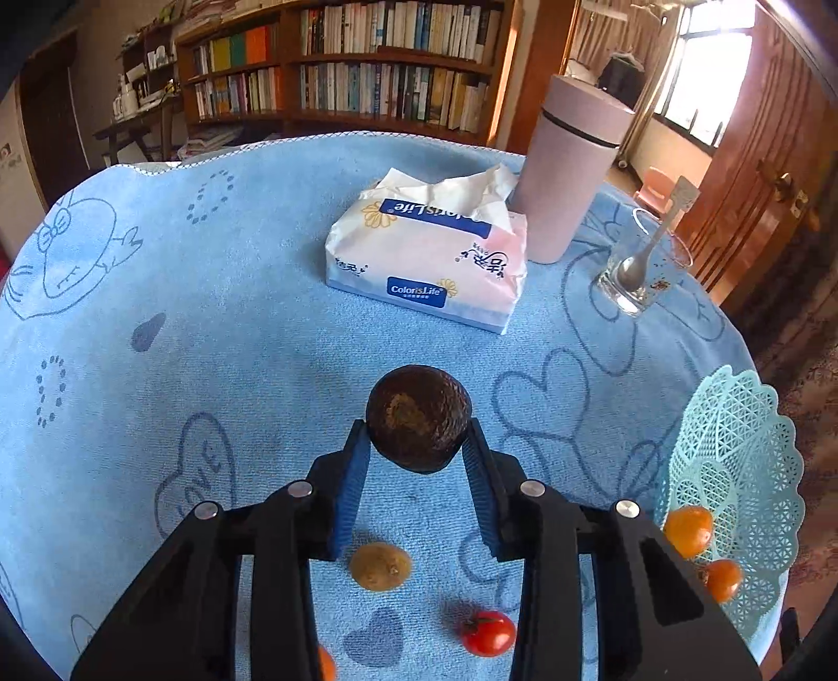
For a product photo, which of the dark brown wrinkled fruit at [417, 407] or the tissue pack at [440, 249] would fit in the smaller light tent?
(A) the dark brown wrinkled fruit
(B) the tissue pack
A
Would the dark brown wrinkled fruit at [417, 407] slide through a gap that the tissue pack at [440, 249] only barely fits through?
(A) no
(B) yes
B
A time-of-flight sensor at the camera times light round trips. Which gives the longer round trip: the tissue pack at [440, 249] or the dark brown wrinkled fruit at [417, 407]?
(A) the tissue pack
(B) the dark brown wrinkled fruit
A
